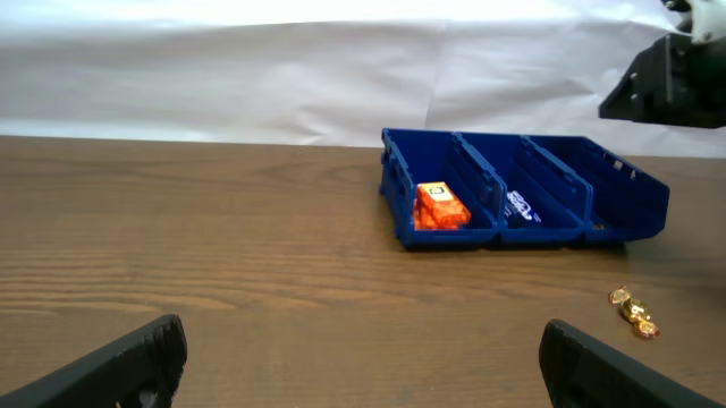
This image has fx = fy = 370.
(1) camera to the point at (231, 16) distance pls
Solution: ~50 centimetres
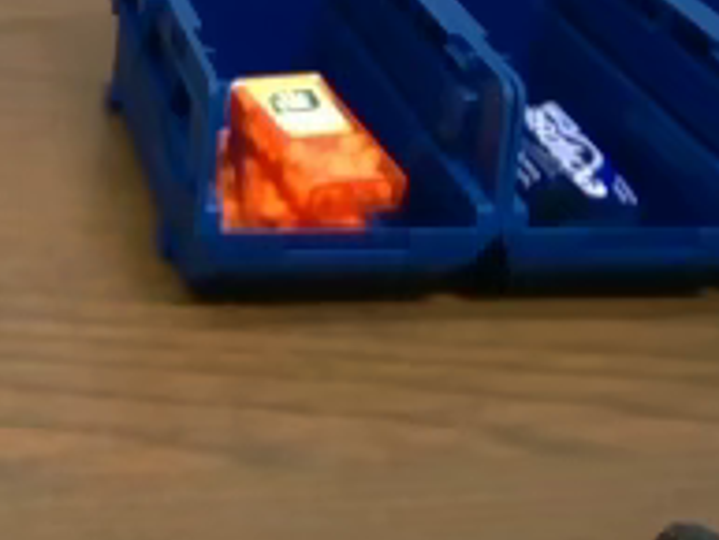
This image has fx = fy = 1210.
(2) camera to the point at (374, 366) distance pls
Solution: ~40 centimetres
